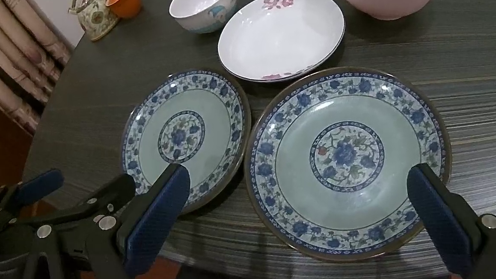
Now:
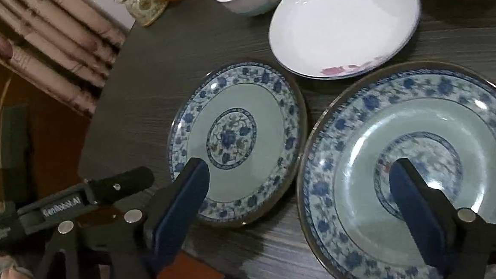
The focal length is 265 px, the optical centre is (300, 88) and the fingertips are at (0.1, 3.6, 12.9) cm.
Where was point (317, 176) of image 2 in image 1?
[261, 159]
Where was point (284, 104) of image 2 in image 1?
[229, 104]
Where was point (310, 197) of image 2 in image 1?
[256, 177]
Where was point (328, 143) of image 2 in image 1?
[269, 133]
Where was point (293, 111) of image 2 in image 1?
[238, 109]
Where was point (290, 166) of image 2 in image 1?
[237, 153]
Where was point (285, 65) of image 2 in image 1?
[232, 72]
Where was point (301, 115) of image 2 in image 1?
[245, 112]
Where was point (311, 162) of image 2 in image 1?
[256, 148]
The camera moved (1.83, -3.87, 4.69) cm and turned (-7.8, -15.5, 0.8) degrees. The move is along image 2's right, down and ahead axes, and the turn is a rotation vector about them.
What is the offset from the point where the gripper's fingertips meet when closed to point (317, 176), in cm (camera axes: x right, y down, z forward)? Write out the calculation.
In image 1: (261, 159)
Lens distortion: small
Without the rotation = (261, 159) rotated by (7.8, 15.5, -0.8) degrees = (334, 121)
Parallax in y = 121 - 176 = -55 px
Pixels from centre = 121 - 88 = 33 px
Depth = (focal length × move down - pixels from centre × move ahead) / parallax = (265 × (-3.87) - 33 × 4.69) / (-55) = (-1025.55 - 154.77) / (-55) = -1180.32 / (-55) = 21.5 cm
Right of the camera ≈ 1.4 cm
Down from the camera ≈ 7.4 cm
Offset = (right, down, depth) - fingertips = (1.4, 7.4, 21.5) - (0.1, 3.6, 12.9) = (1.3, 3.8, 8.6) cm
Between the fingers? no
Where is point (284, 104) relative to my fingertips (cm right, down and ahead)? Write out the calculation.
In image 1: (229, 104)
Lens distortion: small
Without the rotation = (229, 104) rotated by (7.8, 15.5, -0.8) degrees = (302, 68)
Parallax in y = 68 - 104 = -36 px
Pixels from centre = 68 - 88 = -20 px
Depth = (focal length × move down - pixels from centre × move ahead) / parallax = (265 × (-3.87) - (-20) × 4.69) / (-36) = (-1025.55 - (-93.8)) / (-36) = -931.75 / (-36) = 25.9 cm
Right of the camera = (x - centre x) × depth / focal length = (284 - 300) × 25.9 / 265 = -1.6 cm
Down from the camera = (y - centre y) × depth / focal length = (104 - 88) × 25.9 / 265 = 1.6 cm
Offset = (right, down, depth) - fingertips = (-1.6, 1.6, 25.9) - (0.1, 3.6, 12.9) = (-1.7, -2.0, 13.0) cm
Between the fingers? no
